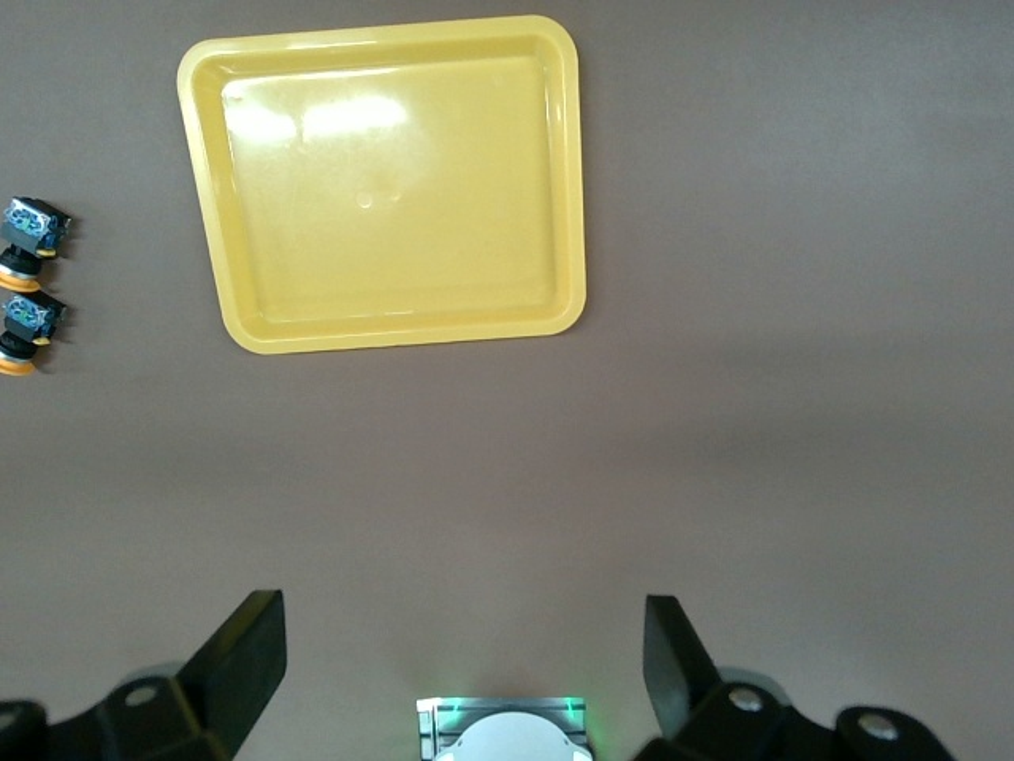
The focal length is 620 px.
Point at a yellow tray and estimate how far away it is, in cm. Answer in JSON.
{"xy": [388, 170], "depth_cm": 55.0}
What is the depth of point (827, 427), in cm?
60.9
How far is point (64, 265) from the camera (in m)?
0.573
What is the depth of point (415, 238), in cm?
56.6
